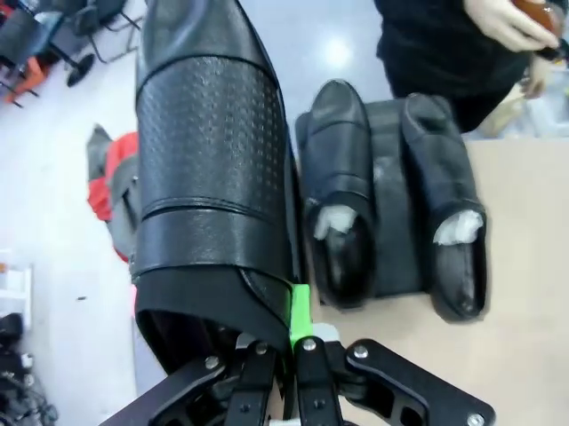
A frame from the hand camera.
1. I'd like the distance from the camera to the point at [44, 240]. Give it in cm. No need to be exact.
Roughly 186 centimetres
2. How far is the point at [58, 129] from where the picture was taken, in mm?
Roughly 2085 millimetres
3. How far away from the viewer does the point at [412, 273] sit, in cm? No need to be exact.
Roughly 38 centimetres
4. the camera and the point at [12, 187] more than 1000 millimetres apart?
Yes
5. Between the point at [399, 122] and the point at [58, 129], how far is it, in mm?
Roughly 2696 millimetres
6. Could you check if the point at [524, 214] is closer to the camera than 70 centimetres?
Yes
